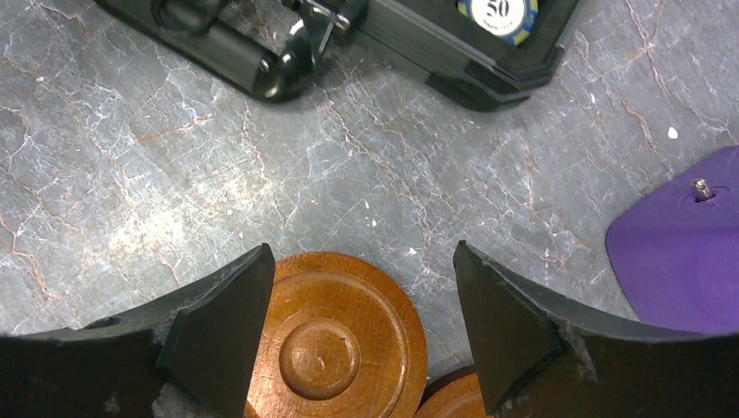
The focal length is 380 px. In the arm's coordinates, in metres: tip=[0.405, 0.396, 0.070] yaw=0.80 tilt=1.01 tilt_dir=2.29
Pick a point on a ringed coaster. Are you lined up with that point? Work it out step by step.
Ringed coaster: pixel (340, 340)
Where the gripper would land, going straight down: (353, 253)
Error right in the picture ≈ -0.006 m
Error up in the picture ≈ -0.045 m
Picture right, in the arm's axes = (cos(yaw), sin(yaw)) = (cos(0.80), sin(0.80)) = (0.697, 0.717)
Picture up, in the arm's axes = (-sin(yaw), cos(yaw)) = (-0.717, 0.697)
Move = error right · picture right + error up · picture up = -0.006 · (0.697, 0.717) + (-0.045) · (-0.717, 0.697) = (0.028, -0.036) m
Target = tip + move = (0.405, 0.396) + (0.028, -0.036) = (0.433, 0.360) m
Distance to move = √(0.028² + (-0.036)²) = 0.046 m
Lined up (within 0.02 m)? 0.046 ≥ 0.02, so no
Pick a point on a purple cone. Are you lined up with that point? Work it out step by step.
Purple cone: pixel (680, 252)
Where the gripper would land, going straight down: (353, 253)
Error right in the picture ≈ 0.153 m
Error up in the picture ≈ 0.001 m
Picture right, in the arm's axes = (cos(yaw), sin(yaw)) = (cos(0.80), sin(0.80)) = (0.697, 0.717)
Picture up, in the arm's axes = (-sin(yaw), cos(yaw)) = (-0.717, 0.697)
Move = error right · picture right + error up · picture up = 0.153 · (0.697, 0.717) + 0.001 · (-0.717, 0.697) = (0.106, 0.110) m
Target = tip + move = (0.405, 0.396) + (0.106, 0.110) = (0.511, 0.506) m
Distance to move = √(0.106² + 0.110²) = 0.153 m
Lined up (within 0.02 m)? 0.153 ≥ 0.02, so no
